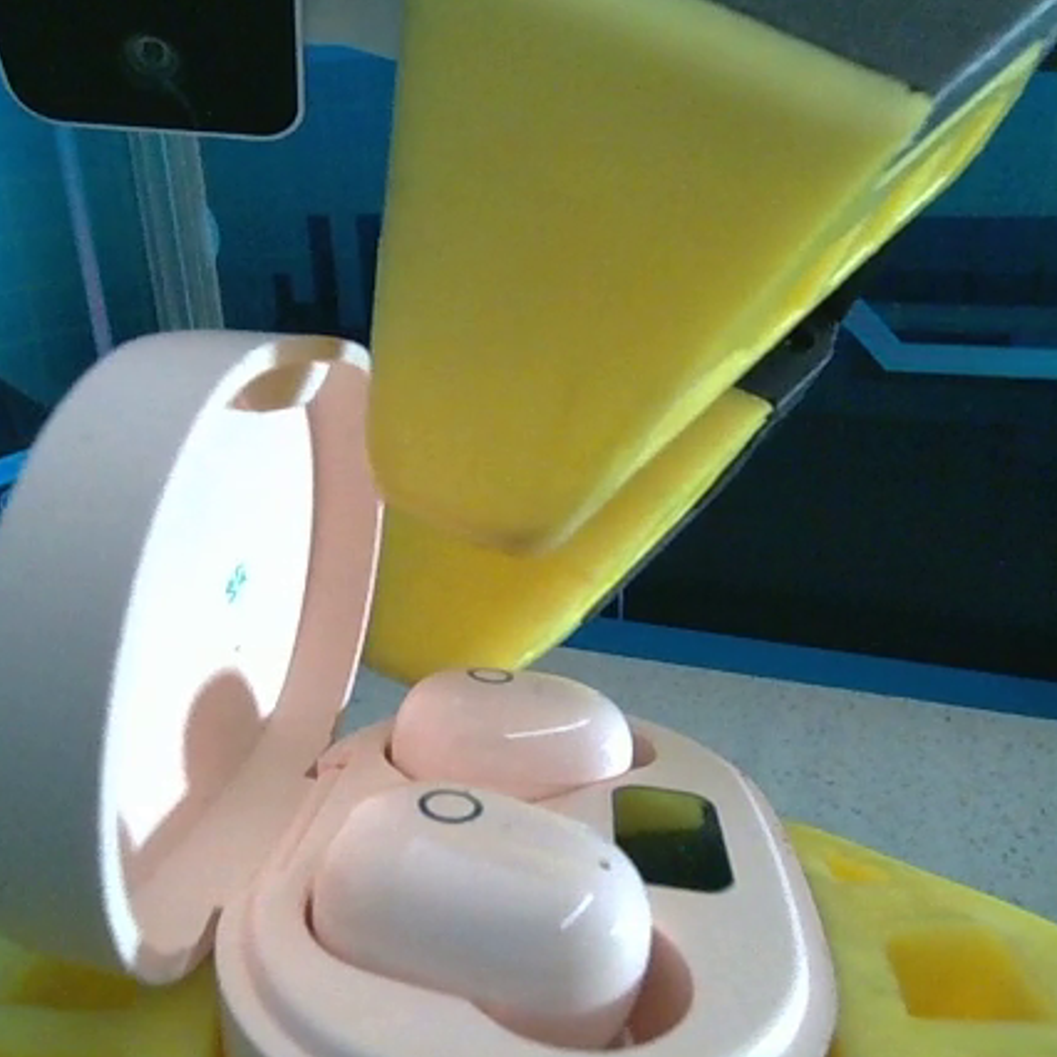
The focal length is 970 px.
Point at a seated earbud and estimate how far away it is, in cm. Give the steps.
Pixel: (472, 894)
Edges: (453, 992), (530, 804)
Span in the image = √((530 - 453)² + (992 - 804)²) = 203 px
True span ≈ 1.3 cm
Depth = focal length × true span / span in the image = 970 × 1.3 / 203 = 6.2 cm
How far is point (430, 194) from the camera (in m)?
0.062
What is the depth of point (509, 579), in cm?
11.0
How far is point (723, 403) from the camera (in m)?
0.125
